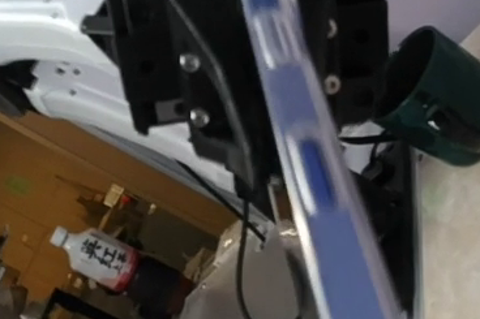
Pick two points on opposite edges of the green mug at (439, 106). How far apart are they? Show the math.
Real size: about 8.4 cm
Edges: (412, 147), (474, 57)
Size in the image = sqrt((474 - 412)^2 + (147 - 57)^2) = 109 px
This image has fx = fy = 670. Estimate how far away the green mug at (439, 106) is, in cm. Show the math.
Distance from the camera = focal length * real size / size in the image = 670 * 8.4 / 109 = 51.6 cm
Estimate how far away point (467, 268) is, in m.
0.456
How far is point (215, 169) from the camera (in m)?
0.523
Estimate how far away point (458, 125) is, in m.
0.466
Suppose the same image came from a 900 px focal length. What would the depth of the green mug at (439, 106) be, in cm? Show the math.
Distance from the camera = focal length * real size / size in the image = 900 * 8.4 / 109 = 69.4 cm
